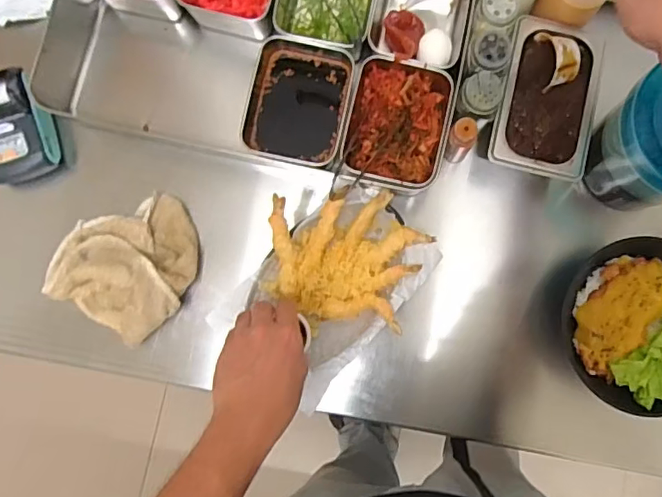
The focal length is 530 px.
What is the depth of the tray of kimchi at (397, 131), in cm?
60.1
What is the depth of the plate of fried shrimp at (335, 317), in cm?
57.4
